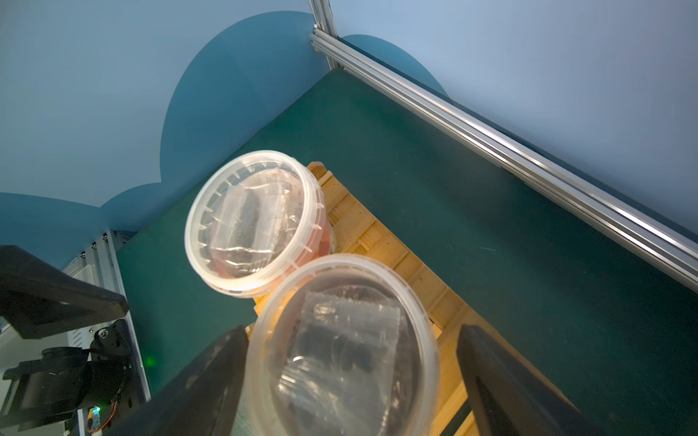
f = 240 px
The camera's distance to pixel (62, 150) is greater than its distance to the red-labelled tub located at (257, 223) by 35 cm.
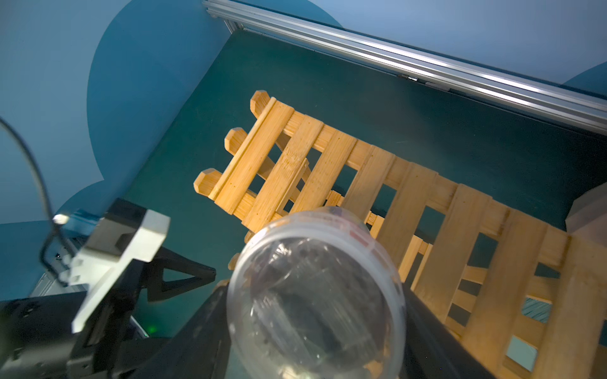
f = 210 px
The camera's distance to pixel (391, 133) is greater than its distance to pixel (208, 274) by 20 cm.
